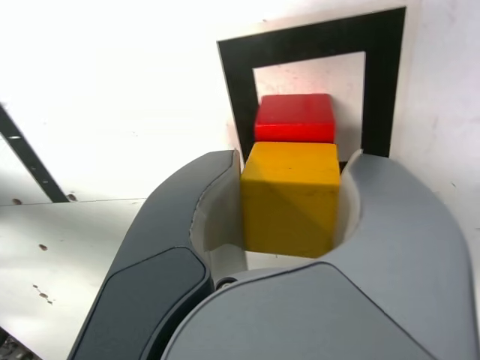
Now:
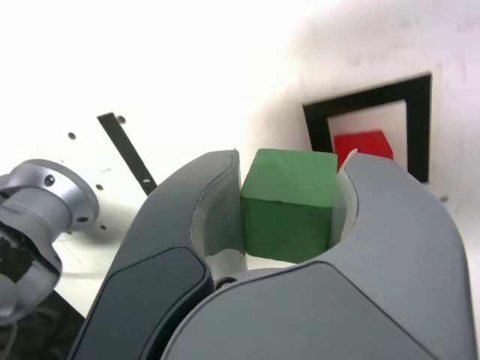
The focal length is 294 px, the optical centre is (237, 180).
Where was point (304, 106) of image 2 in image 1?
[219, 45]
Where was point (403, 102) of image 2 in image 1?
[361, 52]
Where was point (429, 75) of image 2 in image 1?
[403, 9]
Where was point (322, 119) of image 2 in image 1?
[246, 69]
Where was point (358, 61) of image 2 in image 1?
out of view
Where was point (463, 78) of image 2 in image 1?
[450, 19]
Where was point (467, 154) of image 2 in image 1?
[442, 140]
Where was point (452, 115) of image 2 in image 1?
[428, 80]
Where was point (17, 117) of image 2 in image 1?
out of view
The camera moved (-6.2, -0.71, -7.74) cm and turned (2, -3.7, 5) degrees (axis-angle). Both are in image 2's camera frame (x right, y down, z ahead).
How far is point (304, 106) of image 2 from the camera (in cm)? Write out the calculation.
In image 1: (219, 45)
Lens distortion: small
Without the rotation = (219, 45) rotated by (-2, 3.7, -5) degrees = (227, 59)
Disparity in x = 227 - 304 = -77 px
Pixels from centre = 227 - 237 = -10 px
Depth = (focal length × move right - pixels from centre × move ahead) / disparity = (294 × (-6.2) - (-10) × (-7.74)) / (-77) = (-1822.8 - 77.4) / (-77) = -1900.2 / (-77) = 24.7 cm
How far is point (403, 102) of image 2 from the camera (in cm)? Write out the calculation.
In image 1: (361, 52)
Lens distortion: small
Without the rotation = (361, 52) rotated by (-2, 3.7, -5) degrees = (370, 49)
Disparity in y = 49 - 102 = -53 px
Pixels from centre = 49 - 180 = -131 px
Depth = (focal length × move down - pixels from centre × move ahead) / disparity = (294 × (-0.71) - (-131) × (-7.74)) / (-53) = (-208.74 - 1013.94) / (-53) = -1222.68 / (-53) = 23.1 cm
